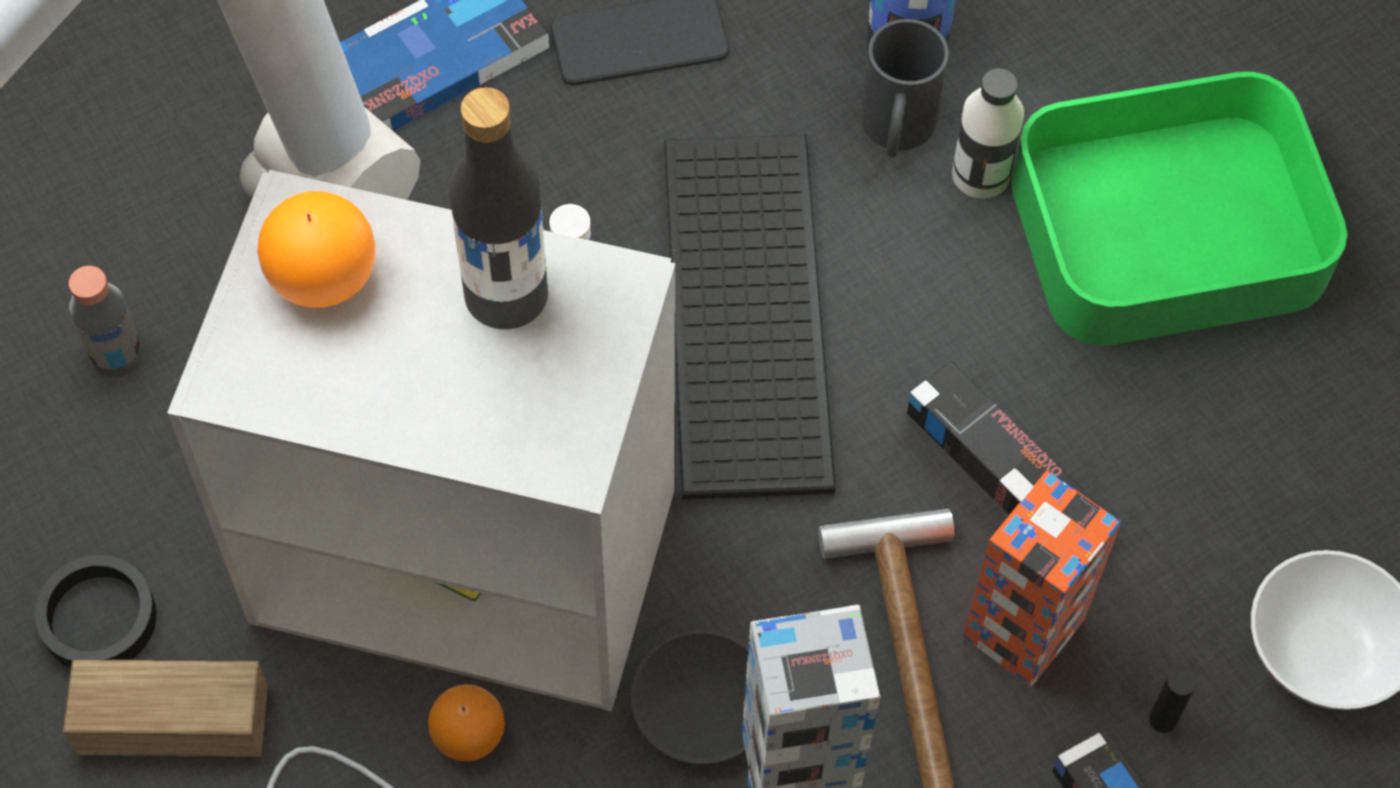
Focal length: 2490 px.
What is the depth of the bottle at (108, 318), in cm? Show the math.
True size: about 4.4 cm
Endpoints: (78, 331), (128, 311)
Apparent size = sqrt((128 - 78)^2 + (331 - 311)^2) = 54 px
Depth = focal length * true size / apparent size = 2490 * 4.4 / 54 = 202.9 cm
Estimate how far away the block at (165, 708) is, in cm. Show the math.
True size: about 15.4 cm
Endpoints: (66, 707), (264, 709)
Apparent size = sqrt((264 - 66)^2 + (709 - 707)^2) = 198 px
Depth = focal length * true size / apparent size = 2490 * 15.4 / 198 = 193.7 cm
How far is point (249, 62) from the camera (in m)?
1.848
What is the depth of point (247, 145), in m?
2.271
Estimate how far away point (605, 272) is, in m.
1.776
